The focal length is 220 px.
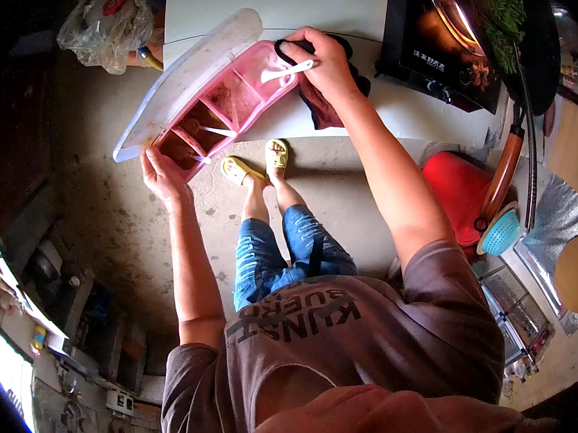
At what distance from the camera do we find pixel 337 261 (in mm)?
593

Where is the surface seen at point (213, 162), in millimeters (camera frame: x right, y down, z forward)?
(-386, -277, 1070)

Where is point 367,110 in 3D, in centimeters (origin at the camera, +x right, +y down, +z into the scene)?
(9.8, -13.7, 24.9)

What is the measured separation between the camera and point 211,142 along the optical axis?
13.09 inches

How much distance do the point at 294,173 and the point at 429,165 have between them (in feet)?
2.957

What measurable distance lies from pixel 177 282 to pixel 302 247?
415mm

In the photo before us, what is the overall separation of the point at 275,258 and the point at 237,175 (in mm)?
538

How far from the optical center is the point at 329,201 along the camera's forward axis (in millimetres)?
1364

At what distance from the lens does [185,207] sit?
32.0 centimetres

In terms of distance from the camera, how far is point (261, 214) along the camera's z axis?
0.899 metres

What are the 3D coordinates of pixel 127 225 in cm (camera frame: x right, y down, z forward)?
(-103.0, 4.6, 114.8)

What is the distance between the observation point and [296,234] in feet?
2.355

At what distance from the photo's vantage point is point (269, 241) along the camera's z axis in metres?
0.759

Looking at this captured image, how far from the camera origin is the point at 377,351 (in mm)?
182

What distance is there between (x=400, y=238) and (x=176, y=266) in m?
0.348

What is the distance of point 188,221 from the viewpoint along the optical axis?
329mm
